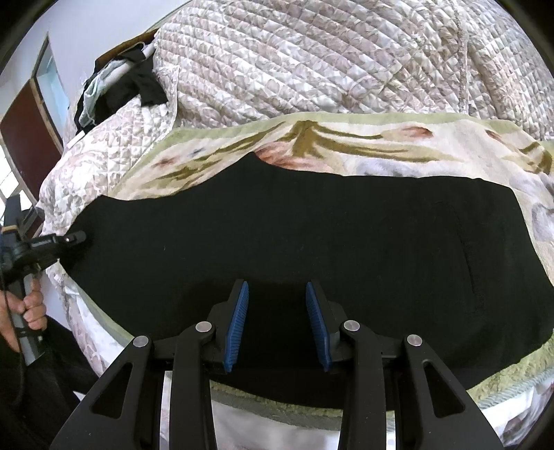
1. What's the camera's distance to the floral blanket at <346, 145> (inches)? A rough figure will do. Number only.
11
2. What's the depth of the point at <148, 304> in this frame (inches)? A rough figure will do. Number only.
6
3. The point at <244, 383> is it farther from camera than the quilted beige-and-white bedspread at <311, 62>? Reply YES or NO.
NO
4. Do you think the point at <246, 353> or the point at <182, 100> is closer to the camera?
point at <246, 353>
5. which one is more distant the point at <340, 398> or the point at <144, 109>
point at <144, 109>
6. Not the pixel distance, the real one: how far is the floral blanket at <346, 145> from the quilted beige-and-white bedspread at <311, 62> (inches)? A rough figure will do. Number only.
10
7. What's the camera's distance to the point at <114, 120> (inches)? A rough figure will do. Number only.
15
